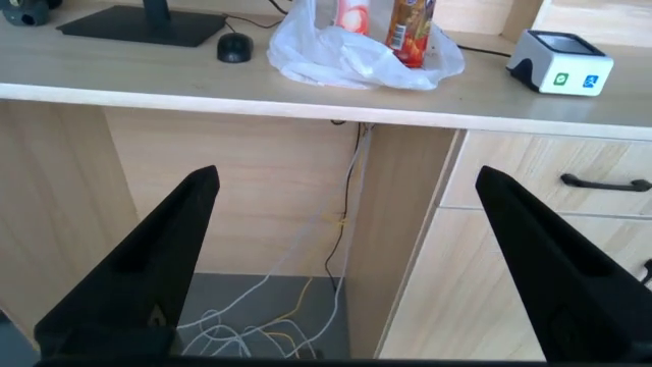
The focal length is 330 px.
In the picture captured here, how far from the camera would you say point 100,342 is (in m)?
0.064

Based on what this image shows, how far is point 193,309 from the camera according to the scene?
115.8cm

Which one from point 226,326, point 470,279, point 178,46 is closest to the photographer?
point 178,46

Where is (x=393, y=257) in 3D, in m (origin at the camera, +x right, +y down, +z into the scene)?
(0.144, 0.136, 0.685)

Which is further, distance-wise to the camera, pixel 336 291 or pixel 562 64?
pixel 336 291

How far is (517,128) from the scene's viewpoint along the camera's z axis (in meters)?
0.425

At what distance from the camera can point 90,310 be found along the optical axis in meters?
0.067

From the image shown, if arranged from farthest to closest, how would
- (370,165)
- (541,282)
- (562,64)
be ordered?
(370,165), (562,64), (541,282)

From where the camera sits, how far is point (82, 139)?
80.7cm

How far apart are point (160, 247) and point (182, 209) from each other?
0.015 m

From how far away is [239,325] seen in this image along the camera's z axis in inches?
44.46

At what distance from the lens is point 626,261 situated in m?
0.620

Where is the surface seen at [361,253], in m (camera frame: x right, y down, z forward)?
(0.110, 0.183, 0.980)

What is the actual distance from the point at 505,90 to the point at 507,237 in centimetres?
46.3

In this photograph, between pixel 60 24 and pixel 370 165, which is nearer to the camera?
pixel 60 24

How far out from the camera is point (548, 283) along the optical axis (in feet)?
0.286

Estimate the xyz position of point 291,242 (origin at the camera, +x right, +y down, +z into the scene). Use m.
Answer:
(-0.113, 0.181, 1.183)

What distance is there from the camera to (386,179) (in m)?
0.744

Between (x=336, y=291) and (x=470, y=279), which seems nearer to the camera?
(x=470, y=279)

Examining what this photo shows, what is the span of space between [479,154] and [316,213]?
71.2cm

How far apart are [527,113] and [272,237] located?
2.941ft

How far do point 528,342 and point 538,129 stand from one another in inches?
22.49

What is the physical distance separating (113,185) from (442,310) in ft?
3.031
